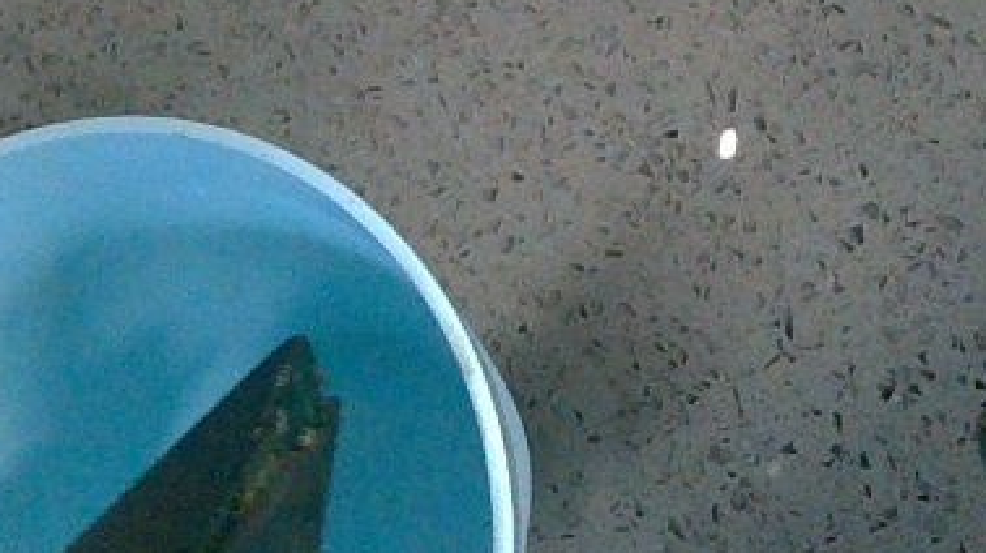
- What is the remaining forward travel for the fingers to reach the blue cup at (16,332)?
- Around 1.9 cm to go.
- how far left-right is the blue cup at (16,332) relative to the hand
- 7.2 cm left to line up with the blue cup at (16,332).
